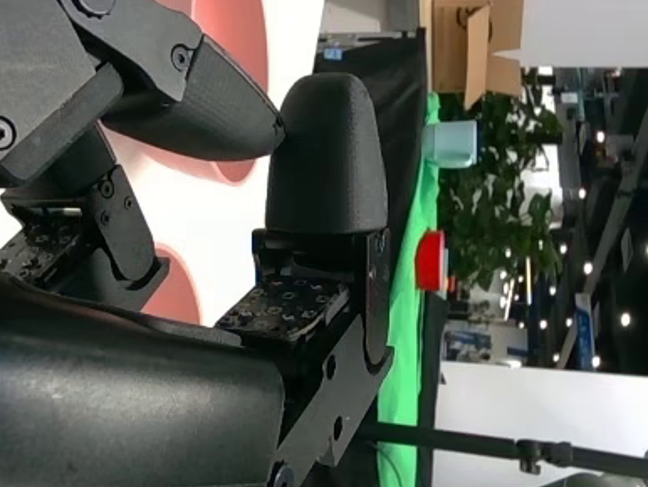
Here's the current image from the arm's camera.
depth reading for pixel (355, 143): 5 inches
pixel (457, 151)/pixel (623, 239) closer to camera: pixel (457, 151)
measured depth of pixel (524, 237): 157 inches
excess range of pixel (167, 180) relative to pixel (294, 160): 11 inches
pixel (94, 94) depth: 3 inches
